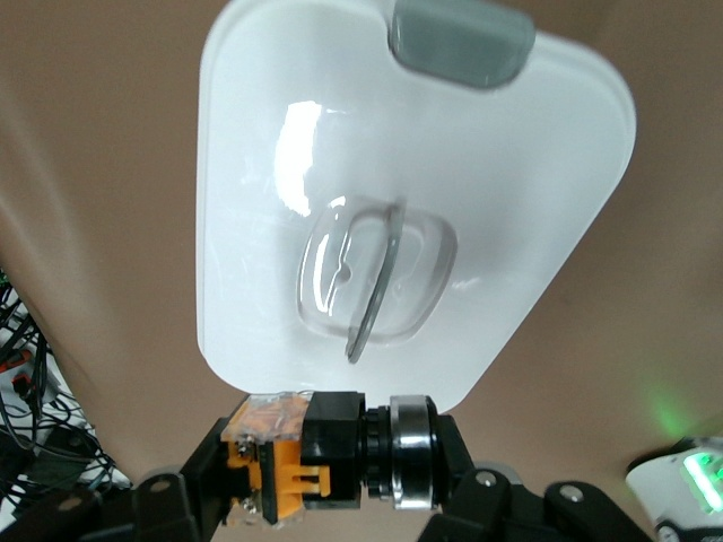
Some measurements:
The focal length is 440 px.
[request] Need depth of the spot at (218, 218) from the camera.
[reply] Estimated at 26.5 centimetres.
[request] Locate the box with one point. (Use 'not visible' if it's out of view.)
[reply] (498, 146)
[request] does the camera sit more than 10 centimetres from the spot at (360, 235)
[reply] Yes.
